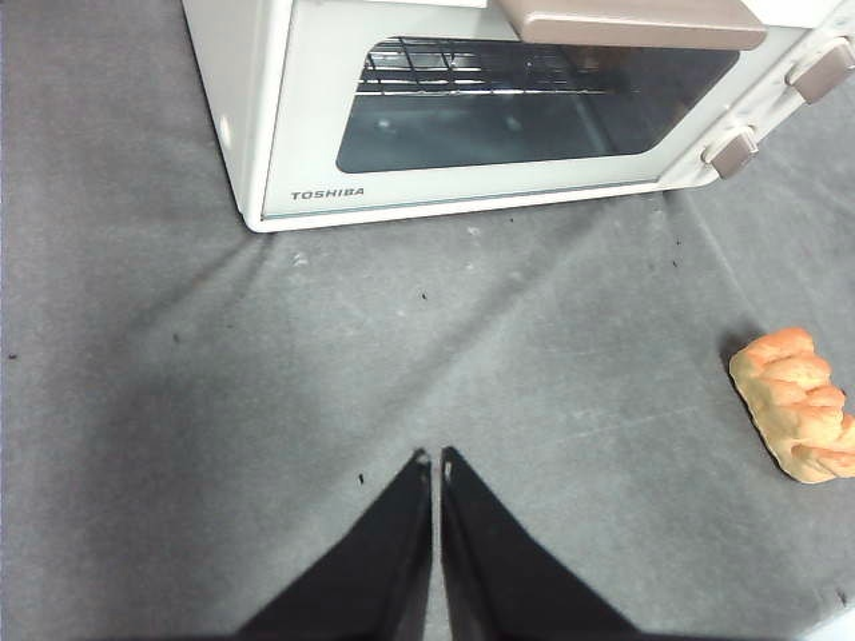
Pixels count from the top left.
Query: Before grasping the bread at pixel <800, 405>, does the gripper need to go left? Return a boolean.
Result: false
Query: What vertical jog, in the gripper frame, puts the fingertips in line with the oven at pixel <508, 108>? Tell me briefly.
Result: It's 6.2 centimetres up in the gripper's frame.
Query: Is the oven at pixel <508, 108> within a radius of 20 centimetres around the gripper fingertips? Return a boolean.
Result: false
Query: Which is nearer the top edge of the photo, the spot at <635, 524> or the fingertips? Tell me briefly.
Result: The fingertips are closer to the top edge than the spot at <635, 524>.
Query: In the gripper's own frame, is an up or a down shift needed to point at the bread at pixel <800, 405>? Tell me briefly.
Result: Move down.
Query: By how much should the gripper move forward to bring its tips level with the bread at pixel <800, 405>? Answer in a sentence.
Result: Counting only the direction the gripper points, the bread at pixel <800, 405> is ahead of the jaw tips by 24.0 centimetres.
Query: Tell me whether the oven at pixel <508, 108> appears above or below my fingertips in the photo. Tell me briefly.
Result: In the photo, the oven at pixel <508, 108> is above the fingertips.
